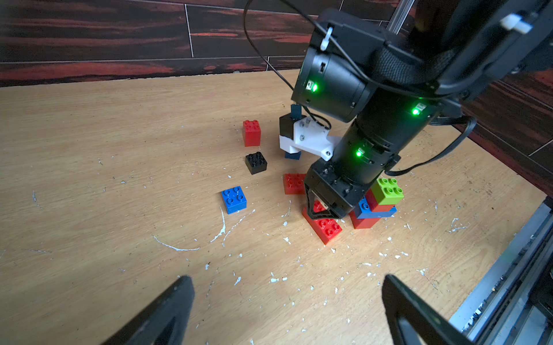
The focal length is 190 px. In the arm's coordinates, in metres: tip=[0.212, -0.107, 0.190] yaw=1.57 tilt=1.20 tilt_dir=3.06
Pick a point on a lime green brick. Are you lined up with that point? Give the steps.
Lime green brick: pixel (388, 189)
Where the gripper would land if lowered straight down: (253, 326)
Error right in the image ≈ 0.169 m
Error up in the image ≈ 0.140 m
Image right, in the arm's axes = (cos(yaw), sin(yaw)) = (cos(1.57), sin(1.57)) = (0.001, 1.000)
Image up, in the arm's axes = (-sin(yaw), cos(yaw)) = (-1.000, 0.001)
Move = error right * image right + error up * image up = 0.169 * (0.001, 1.000) + 0.140 * (-1.000, 0.001) = (-0.140, 0.169) m
Goal = tip + move = (0.212, -0.107) + (-0.140, 0.169) = (0.072, 0.062) m
Length of the move = sqrt((-0.140)^2 + 0.169^2) = 0.219 m
Lined up (within 0.02 m)? 0.219 >= 0.02, so no
